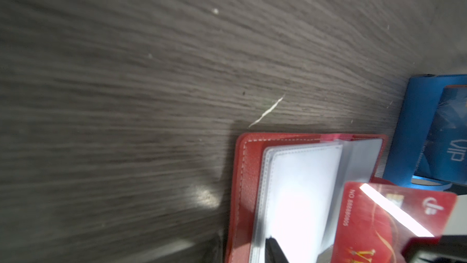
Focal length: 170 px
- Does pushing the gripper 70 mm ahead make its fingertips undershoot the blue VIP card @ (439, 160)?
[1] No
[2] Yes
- [2]
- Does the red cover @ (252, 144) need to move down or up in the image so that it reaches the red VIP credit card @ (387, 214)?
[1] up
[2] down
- [2]
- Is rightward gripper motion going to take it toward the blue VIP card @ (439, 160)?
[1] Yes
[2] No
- [1]
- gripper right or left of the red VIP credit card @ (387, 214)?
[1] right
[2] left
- [2]
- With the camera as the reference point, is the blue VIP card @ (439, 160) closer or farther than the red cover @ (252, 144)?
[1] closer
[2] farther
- [2]
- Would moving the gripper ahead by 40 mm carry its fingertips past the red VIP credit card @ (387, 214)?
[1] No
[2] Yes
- [2]
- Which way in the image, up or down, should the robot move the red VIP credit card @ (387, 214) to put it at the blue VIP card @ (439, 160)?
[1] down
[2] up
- [2]
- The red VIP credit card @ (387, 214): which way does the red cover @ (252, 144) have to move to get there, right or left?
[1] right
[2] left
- [1]
